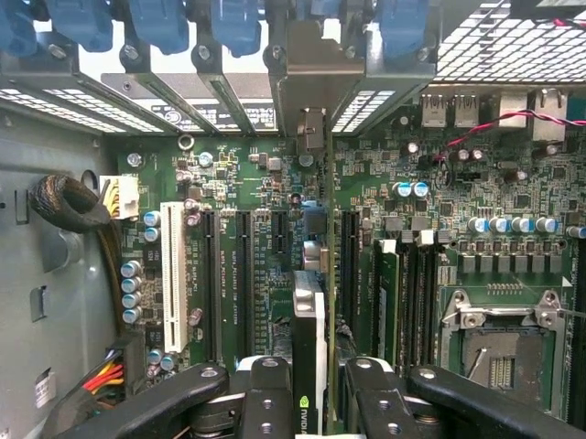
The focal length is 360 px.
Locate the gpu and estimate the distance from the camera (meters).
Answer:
(309,321), 0.129 meters

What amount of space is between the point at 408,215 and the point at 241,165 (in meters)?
0.103

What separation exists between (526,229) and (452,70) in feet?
0.362

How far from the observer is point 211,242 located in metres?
0.209

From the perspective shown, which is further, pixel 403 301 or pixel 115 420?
pixel 403 301

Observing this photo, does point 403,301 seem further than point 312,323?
Yes

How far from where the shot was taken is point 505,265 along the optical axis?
211 millimetres

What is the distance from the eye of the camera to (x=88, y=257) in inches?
7.68

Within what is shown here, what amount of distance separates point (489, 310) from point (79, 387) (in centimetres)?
22.6

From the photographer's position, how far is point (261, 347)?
218 mm

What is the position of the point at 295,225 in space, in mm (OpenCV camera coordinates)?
(2, 1, 213)

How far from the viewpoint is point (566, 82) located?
0.173m

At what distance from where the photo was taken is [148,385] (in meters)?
0.213

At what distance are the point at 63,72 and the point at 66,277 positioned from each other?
111 millimetres

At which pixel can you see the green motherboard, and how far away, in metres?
[248, 175], 0.211 metres

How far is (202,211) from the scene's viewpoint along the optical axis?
208 millimetres

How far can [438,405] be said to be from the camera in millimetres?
90

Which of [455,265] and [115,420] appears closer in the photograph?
[115,420]

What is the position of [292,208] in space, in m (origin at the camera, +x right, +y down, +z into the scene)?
(0.000, -0.009, 0.212)

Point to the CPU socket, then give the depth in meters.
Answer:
(499, 352), 0.218 meters
